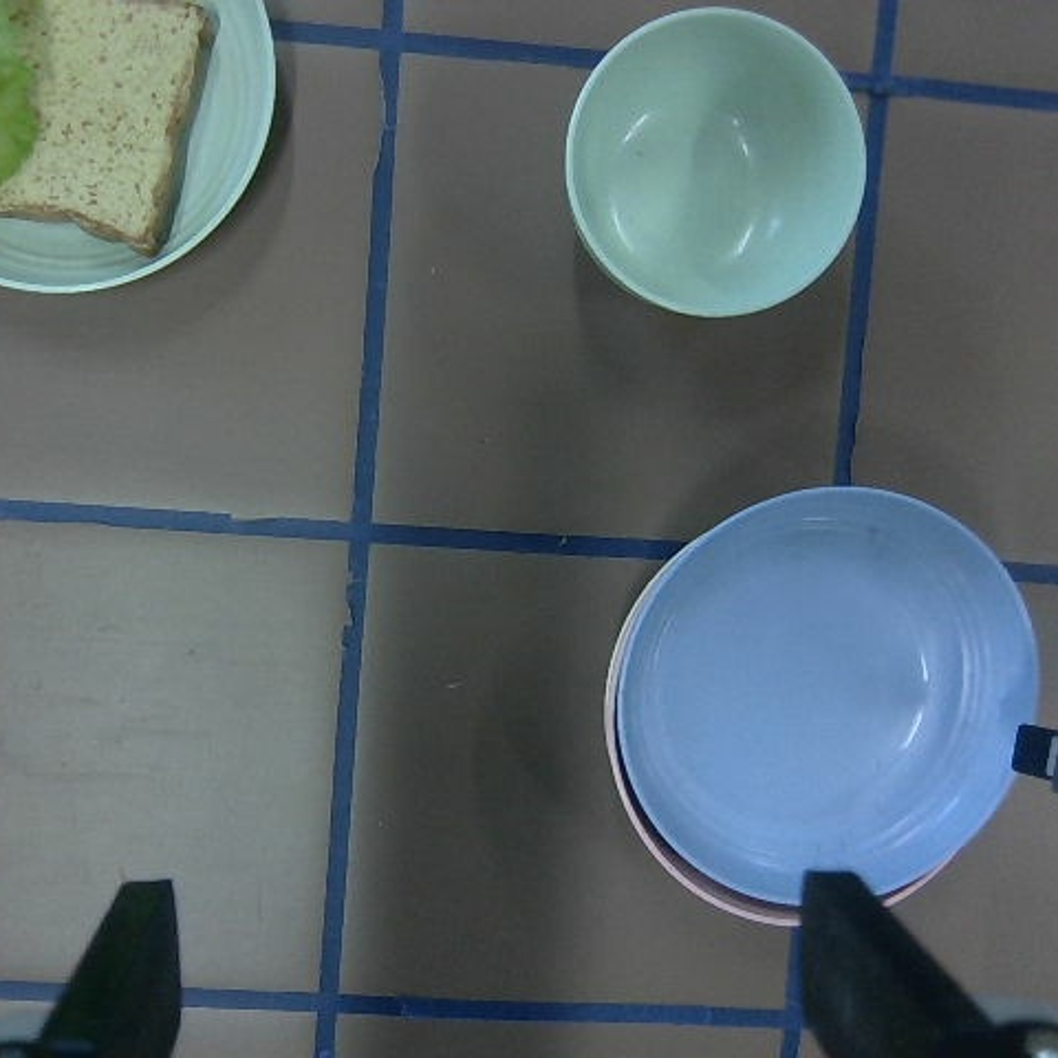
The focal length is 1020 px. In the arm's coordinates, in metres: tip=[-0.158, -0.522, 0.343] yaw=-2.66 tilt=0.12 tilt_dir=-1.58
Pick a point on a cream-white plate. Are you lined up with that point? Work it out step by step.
Cream-white plate: pixel (27, 254)
Where the gripper would land: (392, 645)
Error right in the image ≈ -0.170 m
Error up in the image ≈ 0.193 m
Image right, in the arm's axes = (cos(yaw), sin(yaw)) = (cos(-2.66), sin(-2.66)) = (-0.886, -0.463)
Image up, in the arm's axes = (-sin(yaw), cos(yaw)) = (0.463, -0.886)
Move = error right * image right + error up * image up = -0.170 * (-0.886, -0.463) + 0.193 * (0.463, -0.886) = (0.240, -0.092) m
Goal = tip + move = (-0.158, -0.522) + (0.240, -0.092) = (0.082, -0.614) m
Distance to move = sqrt(0.240^2 + (-0.092)^2) = 0.257 m
Lined up (within 0.02 m)? 0.257 >= 0.02, so no
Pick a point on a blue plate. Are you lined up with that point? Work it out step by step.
Blue plate: pixel (825, 666)
Where the gripper would land: (392, 645)
Error right in the image ≈ 0.218 m
Error up in the image ≈ -0.015 m
Image right, in the arm's axes = (cos(yaw), sin(yaw)) = (cos(-2.66), sin(-2.66)) = (-0.886, -0.463)
Image up, in the arm's axes = (-sin(yaw), cos(yaw)) = (0.463, -0.886)
Move = error right * image right + error up * image up = 0.218 * (-0.886, -0.463) + (-0.015) * (0.463, -0.886) = (-0.200, -0.088) m
Goal = tip + move = (-0.158, -0.522) + (-0.200, -0.088) = (-0.358, -0.610) m
Distance to move = sqrt((-0.200)^2 + (-0.088)^2) = 0.219 m
Lined up (within 0.02 m)? 0.219 >= 0.02, so no
